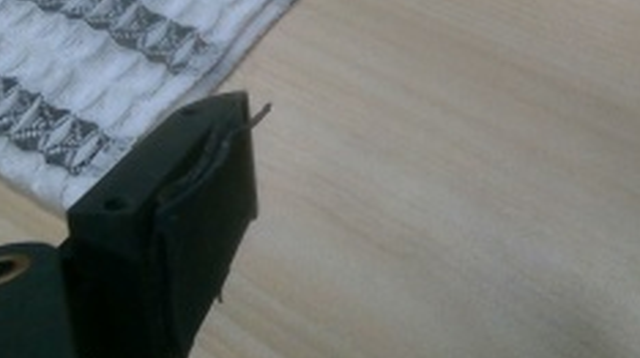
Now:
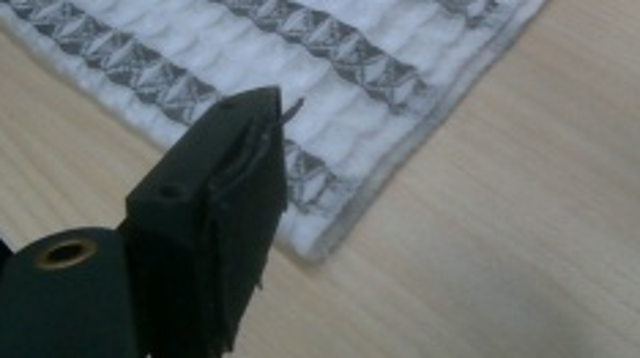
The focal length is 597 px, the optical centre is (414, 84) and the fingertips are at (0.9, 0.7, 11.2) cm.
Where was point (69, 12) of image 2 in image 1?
out of view
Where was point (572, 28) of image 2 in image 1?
out of view
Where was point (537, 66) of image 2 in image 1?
[327, 18]
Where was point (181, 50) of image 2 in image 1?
out of view
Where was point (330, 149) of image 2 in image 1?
[106, 113]
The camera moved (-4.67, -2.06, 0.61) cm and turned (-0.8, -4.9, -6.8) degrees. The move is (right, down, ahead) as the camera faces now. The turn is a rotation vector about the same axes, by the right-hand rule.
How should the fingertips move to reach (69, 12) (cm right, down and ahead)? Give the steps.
Match in image 1: out of view, so can't triangulate
Estimated depth ≈ 18.9 cm
Right of the camera = (x - centre x) × depth / focal length = (69 - 414) × 18.9 / 597 = -10.9 cm
Down from the camera = (y - centre y) × depth / focal length = (12 - 84) × 18.9 / 597 = -2.3 cm
Offset = (right, down, depth) - fingertips = (-10.9, -2.3, 18.9) - (0.9, 0.7, 11.2) = (-11.8, -3.0, 7.7) cm
Between the fingers? no
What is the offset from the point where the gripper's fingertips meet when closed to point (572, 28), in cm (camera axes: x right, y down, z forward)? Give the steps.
Match in image 1: out of view, so can't triangulate
Estimated depth ≈ 17.8 cm
Right of the camera = (x - centre x) × depth / focal length = (572 - 414) × 17.8 / 597 = 4.7 cm
Down from the camera = (y - centre y) × depth / focal length = (28 - 84) × 17.8 / 597 = -1.7 cm
Offset = (right, down, depth) - fingertips = (4.7, -1.7, 17.8) - (0.9, 0.7, 11.2) = (3.8, -2.4, 6.6) cm
Between the fingers? no
